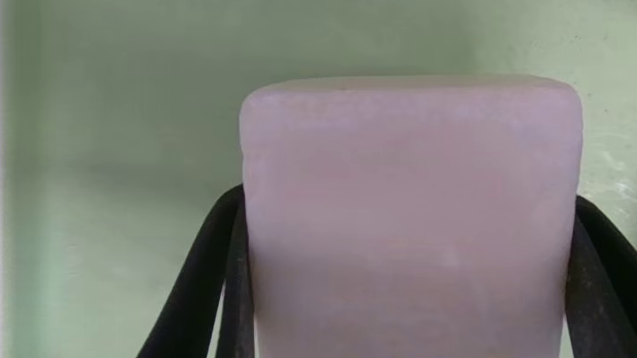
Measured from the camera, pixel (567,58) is 14.0 centimetres away.
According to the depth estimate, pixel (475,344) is 11.4 centimetres from the camera.
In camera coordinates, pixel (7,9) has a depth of 15.1 centimetres.
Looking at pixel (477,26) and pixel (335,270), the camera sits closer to pixel (335,270).
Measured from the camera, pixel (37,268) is 16.7 centimetres away.
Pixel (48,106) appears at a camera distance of 15.5 centimetres.
